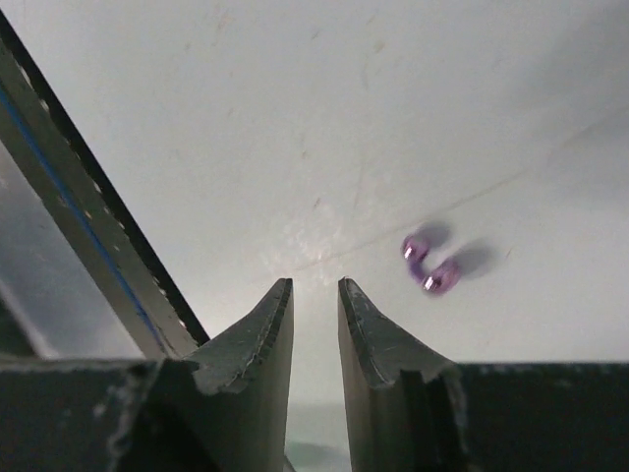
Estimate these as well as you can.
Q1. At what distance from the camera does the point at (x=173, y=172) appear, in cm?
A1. Roughly 28.1 centimeters.

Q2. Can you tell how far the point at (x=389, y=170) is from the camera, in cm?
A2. Estimated at 18.6 centimeters.

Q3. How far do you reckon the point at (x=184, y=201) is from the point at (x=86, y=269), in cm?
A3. Around 22.3 centimeters.

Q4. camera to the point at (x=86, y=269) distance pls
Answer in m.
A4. About 0.442 meters from the camera.

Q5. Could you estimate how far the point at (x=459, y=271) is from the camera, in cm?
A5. Roughly 18.8 centimeters from the viewpoint.

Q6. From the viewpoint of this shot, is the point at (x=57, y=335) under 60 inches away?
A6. yep

